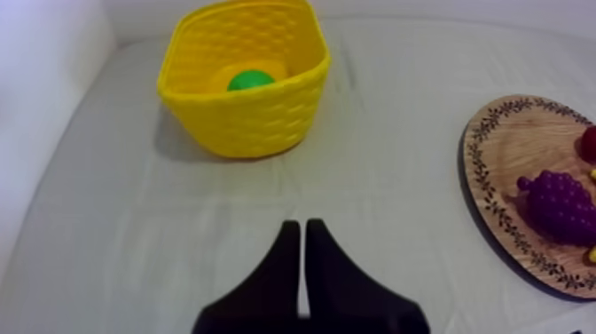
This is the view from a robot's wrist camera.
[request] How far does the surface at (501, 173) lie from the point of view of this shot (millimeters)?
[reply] The surface at (501, 173) sits about 374 millimeters away.
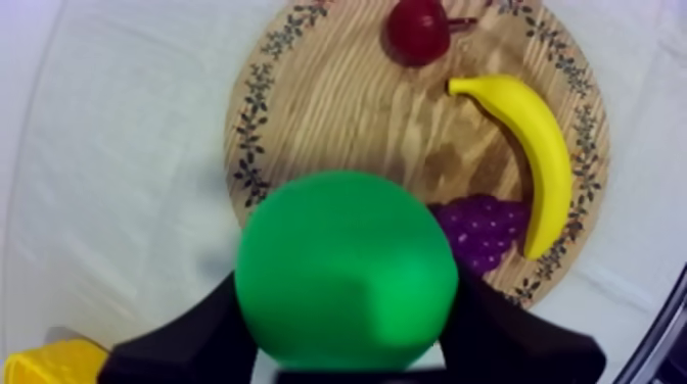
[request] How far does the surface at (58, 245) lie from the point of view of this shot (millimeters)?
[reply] The surface at (58, 245) sits about 369 millimeters away.
